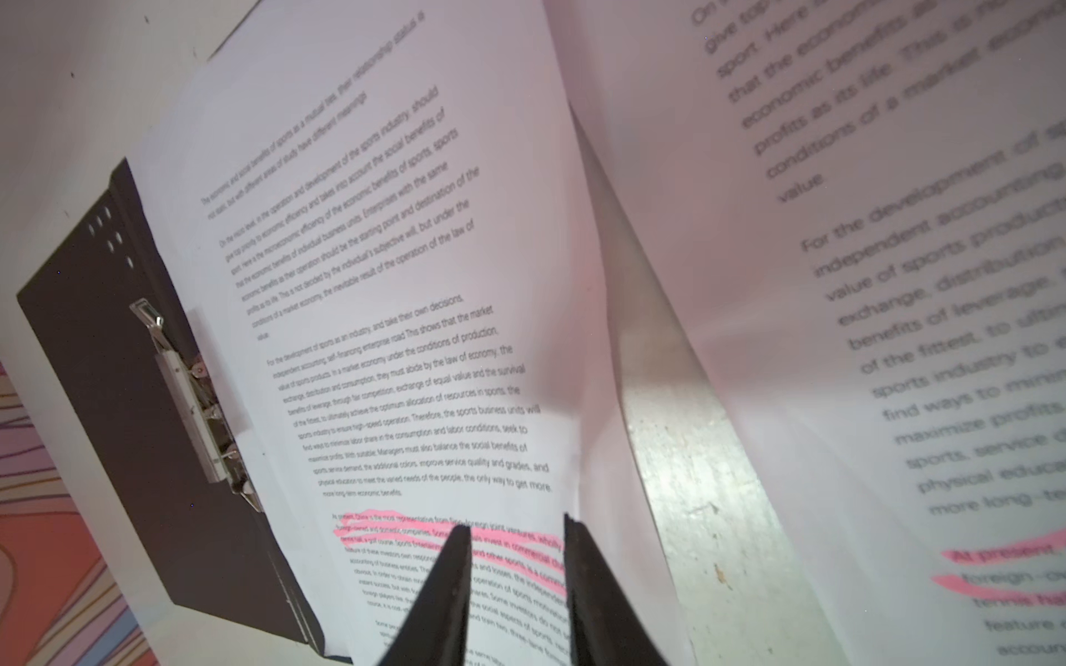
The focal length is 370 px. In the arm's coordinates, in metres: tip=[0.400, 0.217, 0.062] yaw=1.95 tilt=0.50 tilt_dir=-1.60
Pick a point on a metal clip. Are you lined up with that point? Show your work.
Metal clip: pixel (186, 380)
Going straight down, the gripper lands at: (565, 450)
Gap right in the picture ≈ -0.199 m
Gap up in the picture ≈ -0.002 m
Picture right, in the arm's axes = (cos(yaw), sin(yaw)) = (cos(1.95), sin(1.95)) = (-0.370, 0.929)
Picture up, in the arm's axes = (-sin(yaw), cos(yaw)) = (-0.929, -0.370)
Move = gap right × picture right + gap up × picture up = -0.199 × (-0.370, 0.929) + (-0.002) × (-0.929, -0.370) = (0.075, -0.184) m
Target = tip + move = (0.400, 0.217) + (0.075, -0.184) = (0.475, 0.033) m
Distance to move = √(0.075² + (-0.184)²) = 0.199 m
Lined up (within 0.02 m)? 0.199 ≥ 0.02, so no
